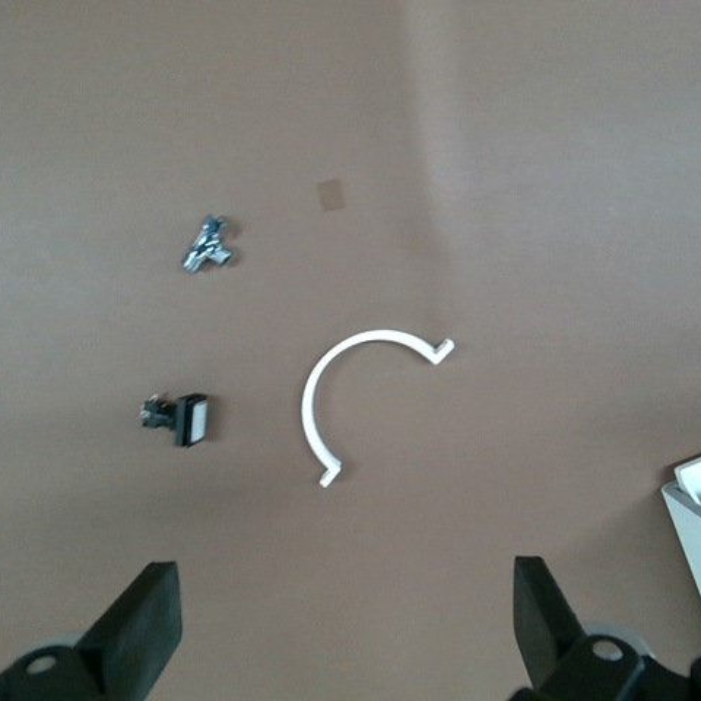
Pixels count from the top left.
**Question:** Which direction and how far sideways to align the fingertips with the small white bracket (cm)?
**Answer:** Approximately 1.6 cm right.

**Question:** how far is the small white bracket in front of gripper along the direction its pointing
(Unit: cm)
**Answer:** 42.1 cm more.

